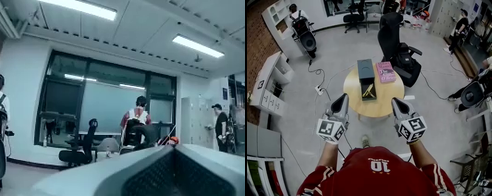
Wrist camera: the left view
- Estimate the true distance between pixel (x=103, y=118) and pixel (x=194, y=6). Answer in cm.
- About 308.2 cm
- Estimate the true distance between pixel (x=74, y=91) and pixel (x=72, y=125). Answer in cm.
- About 76.0 cm
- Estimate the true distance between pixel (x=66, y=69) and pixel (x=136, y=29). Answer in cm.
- About 200.7 cm
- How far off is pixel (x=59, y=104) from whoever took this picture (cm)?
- About 333.7 cm
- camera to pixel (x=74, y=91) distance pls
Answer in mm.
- About 3413 mm
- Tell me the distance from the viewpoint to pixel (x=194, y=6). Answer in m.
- About 1.559 m
